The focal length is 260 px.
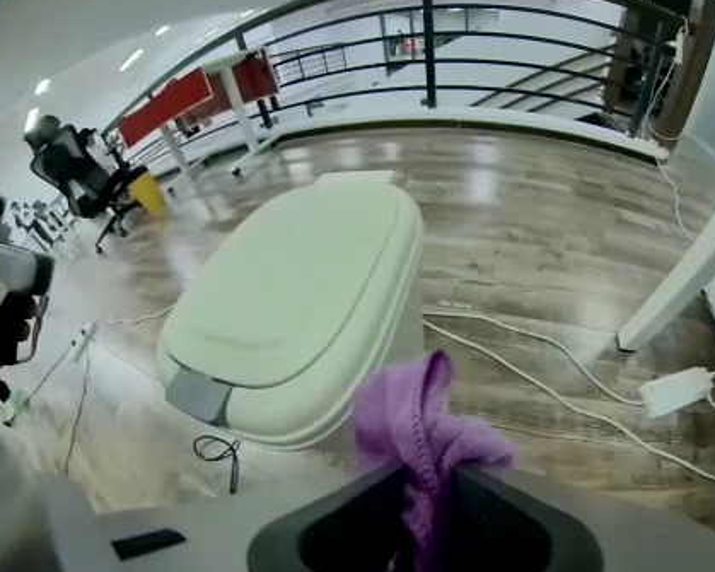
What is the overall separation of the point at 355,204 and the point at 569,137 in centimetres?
188.6

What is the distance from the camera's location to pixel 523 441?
1.209ft

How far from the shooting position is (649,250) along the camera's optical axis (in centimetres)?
57.0

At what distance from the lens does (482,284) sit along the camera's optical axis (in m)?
0.654

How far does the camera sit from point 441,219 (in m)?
0.891

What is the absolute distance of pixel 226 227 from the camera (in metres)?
1.297

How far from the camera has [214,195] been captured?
1.720 metres

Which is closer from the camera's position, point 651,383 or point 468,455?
point 468,455

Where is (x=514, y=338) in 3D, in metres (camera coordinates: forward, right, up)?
(0.520, 0.366, -0.117)

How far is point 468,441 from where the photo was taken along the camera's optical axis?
0.283 ft

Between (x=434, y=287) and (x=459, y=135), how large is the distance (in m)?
1.299

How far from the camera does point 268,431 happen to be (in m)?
0.143

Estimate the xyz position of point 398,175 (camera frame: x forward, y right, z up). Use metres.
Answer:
(1.205, 0.175, 0.530)

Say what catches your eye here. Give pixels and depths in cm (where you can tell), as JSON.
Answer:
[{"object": "office chair", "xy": [62, 154]}, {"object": "purple cloth", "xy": [420, 434], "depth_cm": 9.4}, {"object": "black railing", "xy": [424, 0]}, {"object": "white adapter", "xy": [674, 393]}]

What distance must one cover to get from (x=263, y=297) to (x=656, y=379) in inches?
30.05

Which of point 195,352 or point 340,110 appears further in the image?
point 340,110

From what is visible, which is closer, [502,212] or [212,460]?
[212,460]

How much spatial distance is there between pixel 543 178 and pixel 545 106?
2337 millimetres
